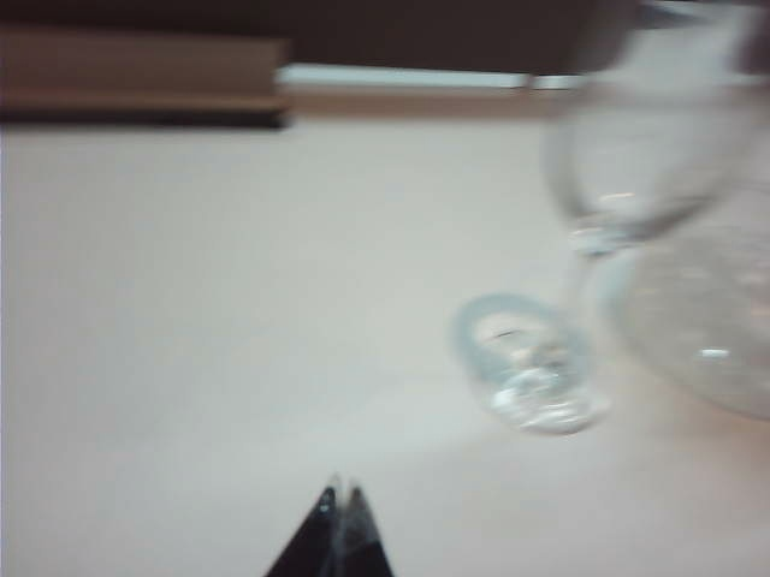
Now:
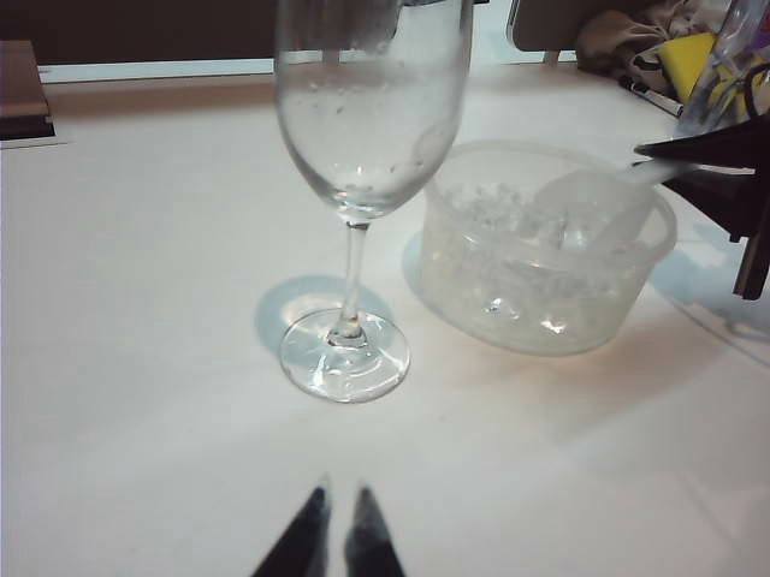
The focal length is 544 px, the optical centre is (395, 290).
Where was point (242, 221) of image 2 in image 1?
[440, 230]
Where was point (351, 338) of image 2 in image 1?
[555, 365]
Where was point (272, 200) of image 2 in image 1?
[468, 212]
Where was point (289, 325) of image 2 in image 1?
[481, 341]
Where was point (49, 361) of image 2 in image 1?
[274, 333]
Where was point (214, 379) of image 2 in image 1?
[414, 378]
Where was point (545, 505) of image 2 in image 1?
out of view
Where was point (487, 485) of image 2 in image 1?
[697, 553]
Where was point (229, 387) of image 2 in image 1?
[427, 389]
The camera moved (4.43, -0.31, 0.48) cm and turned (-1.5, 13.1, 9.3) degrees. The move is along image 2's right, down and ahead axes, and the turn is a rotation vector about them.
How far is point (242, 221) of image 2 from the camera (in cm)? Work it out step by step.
Same point in image 1: (440, 230)
Lens distortion: small
With the camera's turn undone = (440, 230) rotated by (1.5, -13.1, -9.3) degrees = (304, 219)
Parallax in x = 304 - 242 = 62 px
Pixels from centre = 304 - 395 = -91 px
Depth = (focal length * move right - pixels from centre * move ahead) / parallax = (544 * 4.43 - (-91) * 0.48) / 62 = (2409.92 - (-43.68)) / 62 = 2453.6 / 62 = 39.6 cm
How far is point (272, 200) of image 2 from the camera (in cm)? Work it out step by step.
Same point in image 1: (468, 212)
Lens distortion: small
With the camera's turn undone = (468, 212) rotated by (1.5, -13.1, -9.3) degrees = (329, 197)
Parallax in x = 329 - 272 = 57 px
Pixels from centre = 329 - 395 = -66 px
Depth = (focal length * move right - pixels from centre * move ahead) / parallax = (544 * 4.43 - (-66) * 0.48) / 57 = (2409.92 - (-31.68)) / 57 = 2441.6 / 57 = 42.8 cm
